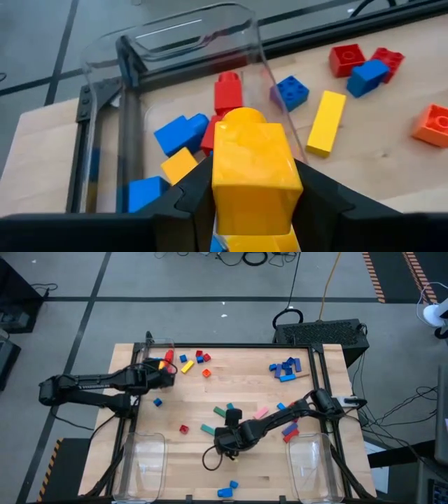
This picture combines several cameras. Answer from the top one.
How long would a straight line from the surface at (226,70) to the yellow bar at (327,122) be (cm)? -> 15.2cm
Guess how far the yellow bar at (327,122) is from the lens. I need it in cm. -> 24.5cm
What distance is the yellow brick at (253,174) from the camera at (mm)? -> 80mm
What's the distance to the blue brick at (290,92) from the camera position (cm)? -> 26.1cm
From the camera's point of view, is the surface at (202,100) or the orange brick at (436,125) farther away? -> The surface at (202,100)
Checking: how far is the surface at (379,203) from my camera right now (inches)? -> 2.4in
